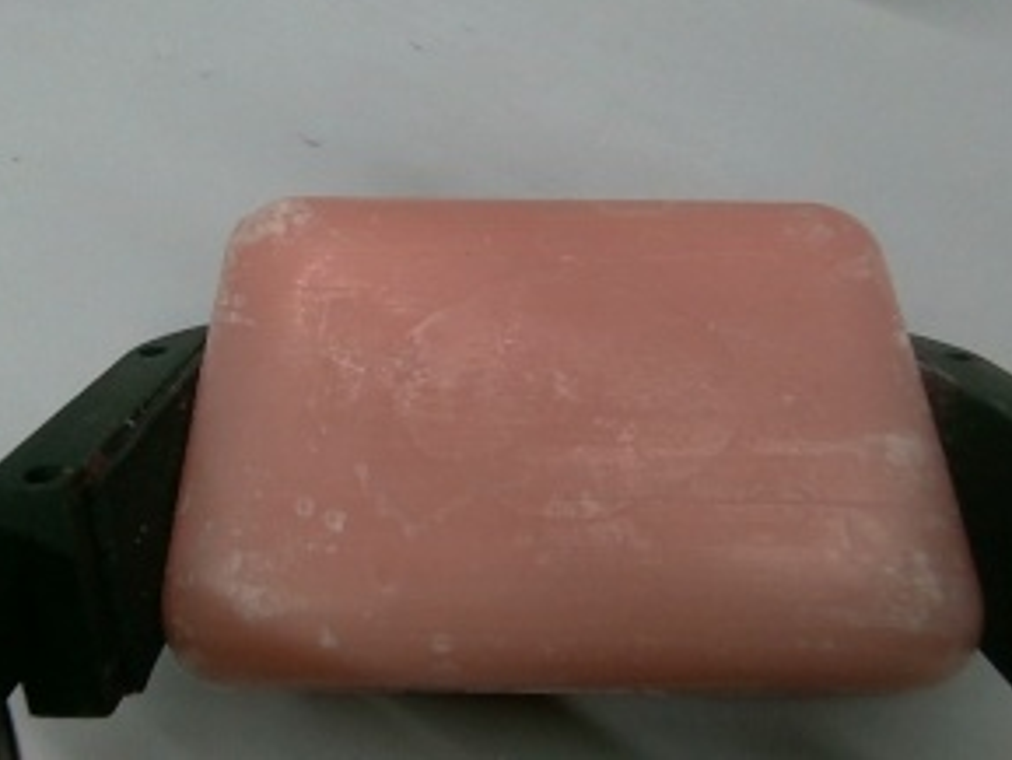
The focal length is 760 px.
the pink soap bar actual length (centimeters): 7.1
